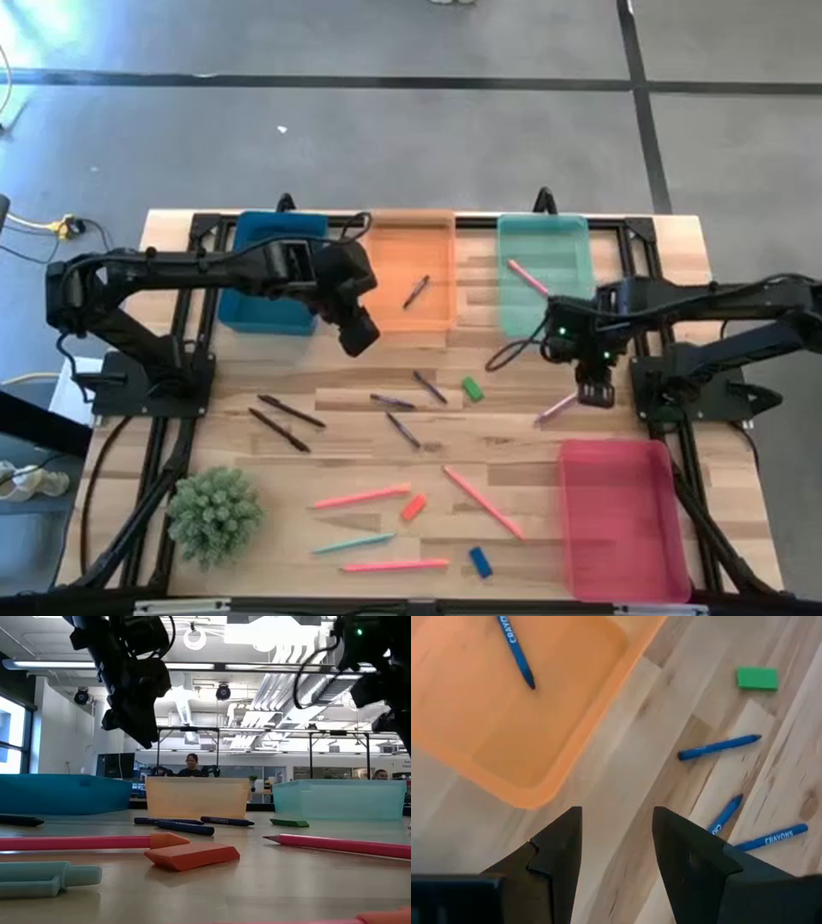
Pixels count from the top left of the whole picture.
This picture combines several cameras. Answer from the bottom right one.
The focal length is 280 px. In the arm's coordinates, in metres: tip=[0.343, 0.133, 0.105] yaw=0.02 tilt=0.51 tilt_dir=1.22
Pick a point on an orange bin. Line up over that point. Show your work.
Orange bin: at (475, 710)
Going straight down, the gripper lands at: (580, 814)
Gap right in the picture ≈ -0.083 m
Gap up in the picture ≈ 0.081 m
Picture right, in the arm's axes = (cos(yaw), sin(yaw)) = (cos(0.02), sin(0.02)) = (1.000, 0.020)
Picture up, in the arm's axes = (-sin(yaw), cos(yaw)) = (-0.020, 1.000)
Move = gap right * picture right + gap up * picture up = -0.083 * (1.000, 0.020) + 0.081 * (-0.020, 1.000) = (-0.085, 0.079) m
New position = tip + move = (0.343, 0.133) + (-0.085, 0.079) = (0.258, 0.212) m
Length of the move = sqrt((-0.085)^2 + 0.079^2) = 0.116 m
Lined up before the move (within 0.02 m)? 0.116 >= 0.02, so no
